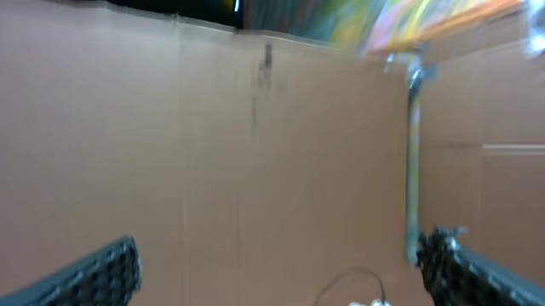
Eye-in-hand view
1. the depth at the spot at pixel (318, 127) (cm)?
86.1 cm
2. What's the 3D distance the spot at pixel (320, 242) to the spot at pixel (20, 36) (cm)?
86.6 cm
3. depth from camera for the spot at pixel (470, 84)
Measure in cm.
92.7 cm
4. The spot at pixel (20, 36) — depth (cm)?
52.4 cm
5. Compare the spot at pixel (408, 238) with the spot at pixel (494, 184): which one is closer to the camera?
The spot at pixel (494, 184)
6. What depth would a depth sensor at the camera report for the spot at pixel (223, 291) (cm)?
69.9 cm
